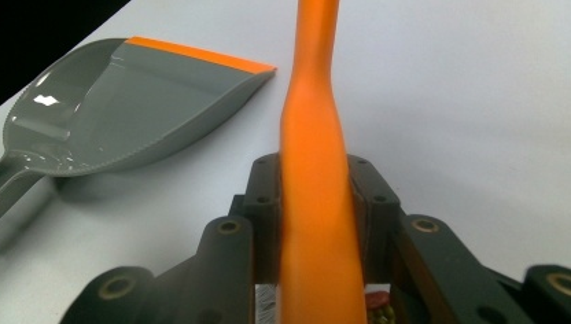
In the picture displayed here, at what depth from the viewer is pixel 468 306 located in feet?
0.149

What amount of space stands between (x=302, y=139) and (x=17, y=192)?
0.619ft

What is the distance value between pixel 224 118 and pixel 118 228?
94 mm

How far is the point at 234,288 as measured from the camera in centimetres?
5.1

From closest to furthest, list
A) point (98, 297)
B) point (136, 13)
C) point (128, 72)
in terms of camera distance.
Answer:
point (98, 297), point (128, 72), point (136, 13)

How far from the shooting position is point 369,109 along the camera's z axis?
0.595 ft

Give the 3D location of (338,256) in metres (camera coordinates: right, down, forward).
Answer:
(0.013, 0.023, 0.073)

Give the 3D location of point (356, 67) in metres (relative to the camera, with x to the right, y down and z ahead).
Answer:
(0.048, -0.064, 0.204)

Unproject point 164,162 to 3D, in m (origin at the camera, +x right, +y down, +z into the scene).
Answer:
(-0.081, 0.000, 0.197)

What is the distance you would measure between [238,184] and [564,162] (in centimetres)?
16.1

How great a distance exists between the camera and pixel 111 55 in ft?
0.931

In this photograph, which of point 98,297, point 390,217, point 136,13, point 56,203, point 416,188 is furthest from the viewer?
point 136,13

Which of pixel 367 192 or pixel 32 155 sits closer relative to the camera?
pixel 367 192

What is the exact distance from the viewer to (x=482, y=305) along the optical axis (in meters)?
0.046

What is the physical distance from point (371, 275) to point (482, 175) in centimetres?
10.1

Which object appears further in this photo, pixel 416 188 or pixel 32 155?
pixel 32 155

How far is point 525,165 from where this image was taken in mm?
141

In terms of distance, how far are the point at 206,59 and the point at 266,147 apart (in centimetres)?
10.9

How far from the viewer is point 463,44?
192 millimetres

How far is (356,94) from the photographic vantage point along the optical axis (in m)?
0.191

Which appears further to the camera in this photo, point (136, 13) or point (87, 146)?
point (136, 13)

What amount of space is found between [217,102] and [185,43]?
130 millimetres

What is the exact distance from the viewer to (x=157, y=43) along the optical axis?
27.6 centimetres
